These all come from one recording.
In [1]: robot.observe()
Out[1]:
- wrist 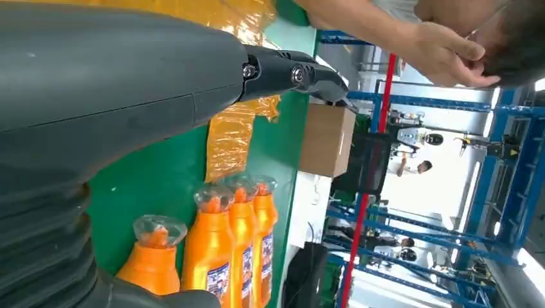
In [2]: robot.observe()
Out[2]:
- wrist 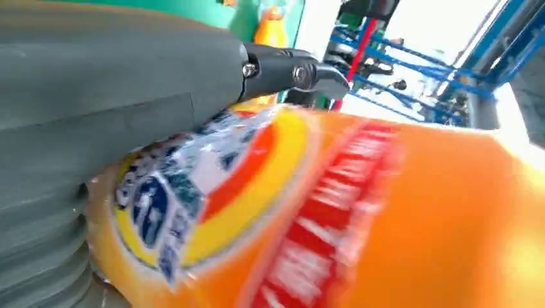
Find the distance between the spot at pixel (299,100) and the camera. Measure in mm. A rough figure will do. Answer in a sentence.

The distance between the camera and the spot at pixel (299,100) comes out to 1124mm.

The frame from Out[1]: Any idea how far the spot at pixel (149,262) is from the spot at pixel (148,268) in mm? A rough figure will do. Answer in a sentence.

In the real scene, the spot at pixel (149,262) and the spot at pixel (148,268) are separated by 7mm, point to point.

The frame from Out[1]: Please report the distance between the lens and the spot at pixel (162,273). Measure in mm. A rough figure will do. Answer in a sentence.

The distance between the camera and the spot at pixel (162,273) comes out to 340mm.

